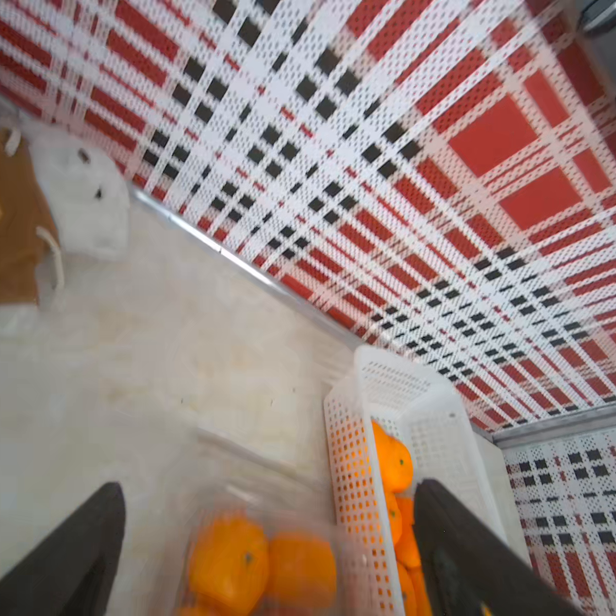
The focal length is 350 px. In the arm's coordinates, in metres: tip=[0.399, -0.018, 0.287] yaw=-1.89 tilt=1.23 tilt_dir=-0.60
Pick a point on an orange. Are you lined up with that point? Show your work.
Orange: pixel (227, 563)
Going straight down, the gripper lands at: (55, 560)
Offset right in the image ≈ 0.124 m
Offset up in the image ≈ 0.000 m
Image right, in the arm's axes = (cos(yaw), sin(yaw)) = (cos(-1.89), sin(-1.89)) = (-0.314, -0.949)
Image up, in the arm's axes = (-sin(yaw), cos(yaw)) = (0.949, -0.314)
Move = offset right * image right + offset up * image up = 0.124 * (-0.314, -0.949) + 0.000 * (0.949, -0.314) = (-0.039, -0.118) m
Target = tip + move = (0.399, -0.018) + (-0.039, -0.118) = (0.360, -0.136) m
Distance to move = sqrt((-0.039)^2 + (-0.118)^2) = 0.124 m
Lined up (within 0.02 m)? 0.124 >= 0.02, so no
